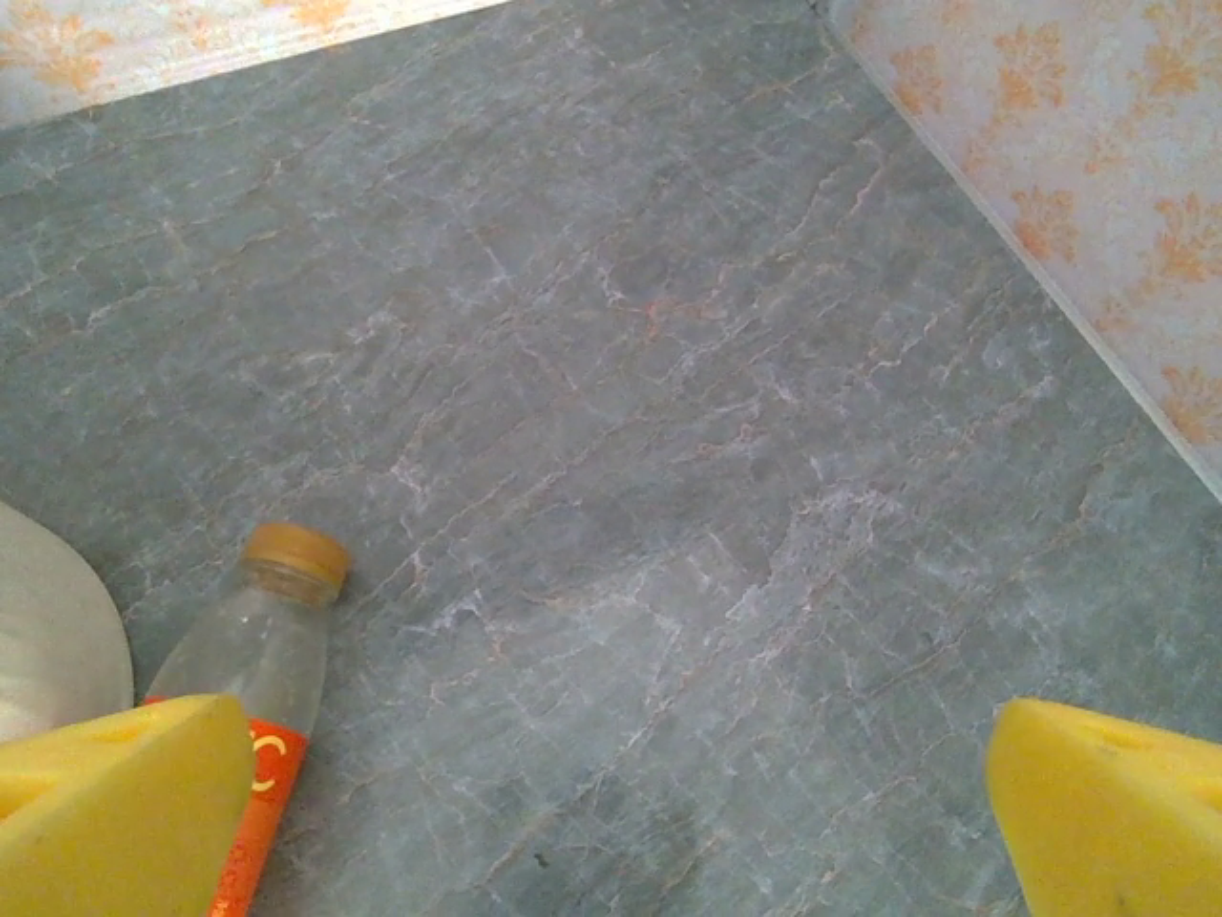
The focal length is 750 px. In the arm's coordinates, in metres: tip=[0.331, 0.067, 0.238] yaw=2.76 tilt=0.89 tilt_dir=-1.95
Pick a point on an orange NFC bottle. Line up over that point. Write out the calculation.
Orange NFC bottle: pixel (256, 648)
Going straight down, the gripper lands at: (620, 781)
Gap right in the picture ≈ -0.132 m
Gap up in the picture ≈ 0.043 m
Picture right, in the arm's axes = (cos(yaw), sin(yaw)) = (cos(2.76), sin(2.76)) = (-0.928, 0.372)
Picture up, in the arm's axes = (-sin(yaw), cos(yaw)) = (-0.372, -0.928)
Move = gap right × picture right + gap up × picture up = -0.132 × (-0.928, 0.372) + 0.043 × (-0.372, -0.928) = (0.107, -0.089) m
Goal = tip + move = (0.331, 0.067) + (0.107, -0.089) = (0.438, -0.022) m
Length of the move = √(0.107² + (-0.089)²) = 0.139 m
Lined up already (within 0.02 m)? 0.139 ≥ 0.02, so no
